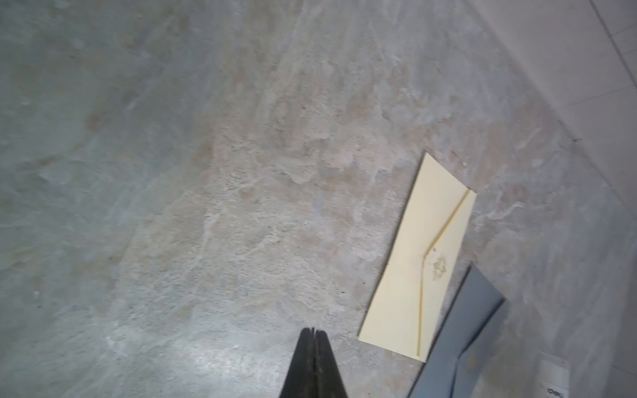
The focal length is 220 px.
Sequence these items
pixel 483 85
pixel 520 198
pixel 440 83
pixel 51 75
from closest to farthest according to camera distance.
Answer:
pixel 51 75, pixel 440 83, pixel 483 85, pixel 520 198

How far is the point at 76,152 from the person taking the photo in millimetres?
160

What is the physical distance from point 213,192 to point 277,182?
0.057 metres

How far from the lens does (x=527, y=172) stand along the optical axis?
0.352m

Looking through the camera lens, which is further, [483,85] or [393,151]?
[483,85]

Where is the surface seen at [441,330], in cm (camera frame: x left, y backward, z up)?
(-17.7, -29.2, -14.5)

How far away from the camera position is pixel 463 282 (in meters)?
0.306

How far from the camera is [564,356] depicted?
16.15 inches

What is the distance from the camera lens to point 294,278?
22.1 cm

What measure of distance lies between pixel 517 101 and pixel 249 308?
1.515 feet

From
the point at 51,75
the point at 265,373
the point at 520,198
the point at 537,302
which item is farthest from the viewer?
the point at 537,302

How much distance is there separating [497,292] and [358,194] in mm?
278

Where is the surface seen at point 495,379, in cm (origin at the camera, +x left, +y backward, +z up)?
(-29.0, -34.0, -24.0)

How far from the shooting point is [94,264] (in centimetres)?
16.5

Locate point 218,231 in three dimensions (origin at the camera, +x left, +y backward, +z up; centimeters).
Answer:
(7.8, -19.5, -1.6)

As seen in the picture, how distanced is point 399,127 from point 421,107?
0.044 meters

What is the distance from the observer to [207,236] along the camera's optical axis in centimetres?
19.2

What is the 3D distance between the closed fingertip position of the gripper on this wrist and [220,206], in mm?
138

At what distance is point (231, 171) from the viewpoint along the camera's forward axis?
19.7 centimetres

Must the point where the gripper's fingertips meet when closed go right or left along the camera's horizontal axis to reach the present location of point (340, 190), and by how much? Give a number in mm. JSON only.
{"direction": "right", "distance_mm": 35}

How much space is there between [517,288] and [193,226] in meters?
0.471

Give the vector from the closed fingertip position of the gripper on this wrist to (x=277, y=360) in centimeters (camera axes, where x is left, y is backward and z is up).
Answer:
(2.8, -12.3, -8.5)

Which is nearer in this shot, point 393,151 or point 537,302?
point 393,151

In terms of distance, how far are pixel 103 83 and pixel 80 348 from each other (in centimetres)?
18.4

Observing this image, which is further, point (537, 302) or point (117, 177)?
point (537, 302)

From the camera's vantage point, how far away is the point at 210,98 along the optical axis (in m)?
0.190

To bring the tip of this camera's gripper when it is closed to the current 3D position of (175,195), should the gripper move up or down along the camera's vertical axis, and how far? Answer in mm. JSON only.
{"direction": "up", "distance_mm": 64}
